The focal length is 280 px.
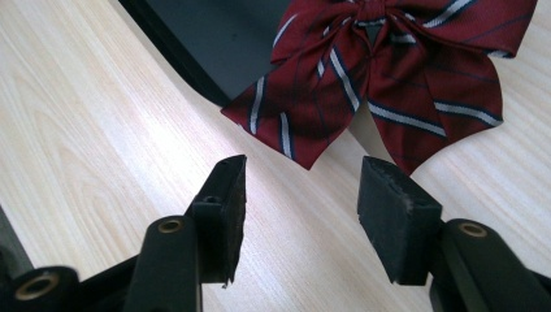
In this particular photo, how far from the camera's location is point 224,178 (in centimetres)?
8.5

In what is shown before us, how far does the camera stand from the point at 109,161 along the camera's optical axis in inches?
8.32

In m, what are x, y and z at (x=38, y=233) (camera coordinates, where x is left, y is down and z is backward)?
(0.184, 0.060, -0.217)

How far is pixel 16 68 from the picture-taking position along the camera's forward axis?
0.244m

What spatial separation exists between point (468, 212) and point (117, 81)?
257 millimetres

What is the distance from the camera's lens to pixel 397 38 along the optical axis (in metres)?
0.139

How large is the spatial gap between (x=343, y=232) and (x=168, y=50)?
0.180 m

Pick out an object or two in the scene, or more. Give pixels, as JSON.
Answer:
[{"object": "bow tie", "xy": [384, 72]}]

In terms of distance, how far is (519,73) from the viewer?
0.533ft

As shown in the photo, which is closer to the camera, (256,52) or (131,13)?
(256,52)

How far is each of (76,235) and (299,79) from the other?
0.199 meters

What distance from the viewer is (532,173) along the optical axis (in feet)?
0.511

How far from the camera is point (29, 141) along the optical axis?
230 mm

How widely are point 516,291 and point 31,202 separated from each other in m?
0.292

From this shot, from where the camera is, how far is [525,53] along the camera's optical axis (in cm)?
16.3

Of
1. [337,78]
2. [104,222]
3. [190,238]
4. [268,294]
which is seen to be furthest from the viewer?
[104,222]

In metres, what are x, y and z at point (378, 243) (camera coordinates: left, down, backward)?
(-0.031, 0.027, -0.086)

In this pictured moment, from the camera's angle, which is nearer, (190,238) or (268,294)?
(190,238)
